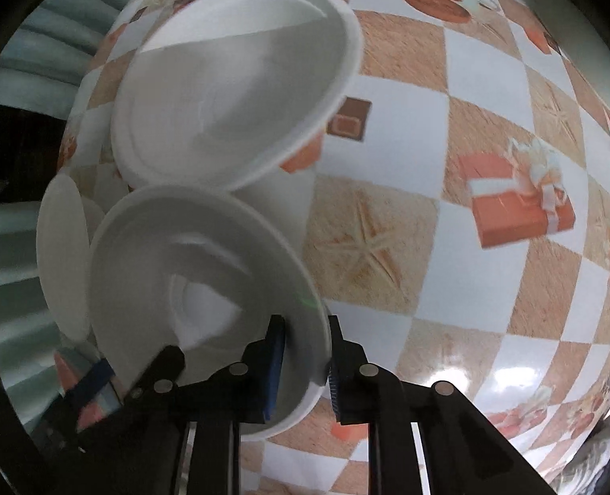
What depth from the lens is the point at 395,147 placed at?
0.405 feet

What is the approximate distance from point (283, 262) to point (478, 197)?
0.12 metres

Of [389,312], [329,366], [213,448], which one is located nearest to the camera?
[213,448]

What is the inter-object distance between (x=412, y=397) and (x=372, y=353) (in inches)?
2.94

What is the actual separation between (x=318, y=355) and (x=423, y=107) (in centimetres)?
14.5

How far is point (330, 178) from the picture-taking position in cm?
13.3

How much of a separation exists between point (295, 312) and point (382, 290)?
55 mm

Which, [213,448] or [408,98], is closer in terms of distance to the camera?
[213,448]

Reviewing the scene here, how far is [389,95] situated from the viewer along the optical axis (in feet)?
0.40

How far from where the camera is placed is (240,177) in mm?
118

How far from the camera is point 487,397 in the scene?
0.390ft

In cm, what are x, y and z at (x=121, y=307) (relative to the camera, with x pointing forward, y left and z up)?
(12.3, 11.8, -3.7)

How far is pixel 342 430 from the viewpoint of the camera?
14.2 cm

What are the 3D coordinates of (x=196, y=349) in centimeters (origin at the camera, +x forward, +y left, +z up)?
(14.6, 7.3, -6.8)

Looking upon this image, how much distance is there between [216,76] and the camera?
138 millimetres

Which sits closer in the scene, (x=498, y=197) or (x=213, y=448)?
(x=213, y=448)

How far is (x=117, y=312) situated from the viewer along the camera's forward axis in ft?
0.40
